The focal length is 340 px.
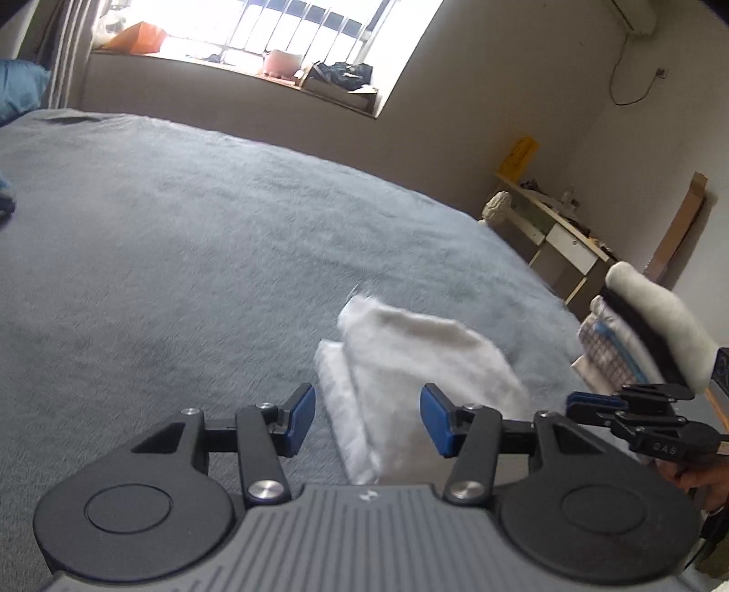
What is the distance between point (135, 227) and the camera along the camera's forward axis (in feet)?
1.014

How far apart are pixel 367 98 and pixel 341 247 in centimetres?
139.2

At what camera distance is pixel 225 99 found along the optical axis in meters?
1.178

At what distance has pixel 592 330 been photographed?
1.653 feet

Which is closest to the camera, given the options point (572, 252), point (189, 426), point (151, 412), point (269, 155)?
point (189, 426)

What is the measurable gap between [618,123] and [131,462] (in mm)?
2349

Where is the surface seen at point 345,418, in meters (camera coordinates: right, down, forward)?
(-0.014, 0.071, 0.220)

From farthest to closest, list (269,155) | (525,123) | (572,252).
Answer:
(525,123) → (572,252) → (269,155)

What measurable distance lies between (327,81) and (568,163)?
1492mm

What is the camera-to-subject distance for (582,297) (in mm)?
1310

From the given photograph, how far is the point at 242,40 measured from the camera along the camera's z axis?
1.493m

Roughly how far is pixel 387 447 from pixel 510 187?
177.9 centimetres

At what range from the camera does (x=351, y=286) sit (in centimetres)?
40.7

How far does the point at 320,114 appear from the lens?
135.4 cm

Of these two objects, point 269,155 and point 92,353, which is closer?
point 92,353

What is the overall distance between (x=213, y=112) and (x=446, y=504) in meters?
1.621

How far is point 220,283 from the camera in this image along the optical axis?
30.6cm

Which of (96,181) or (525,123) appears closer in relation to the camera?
(96,181)

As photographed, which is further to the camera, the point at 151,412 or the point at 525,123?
the point at 525,123

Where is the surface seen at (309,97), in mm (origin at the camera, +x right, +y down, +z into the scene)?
(-259, -964, 1286)

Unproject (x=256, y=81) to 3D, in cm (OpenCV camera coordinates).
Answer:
(-48.2, -100.5, 117.1)

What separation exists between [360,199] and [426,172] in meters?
1.116

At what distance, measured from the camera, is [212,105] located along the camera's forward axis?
117.8 cm
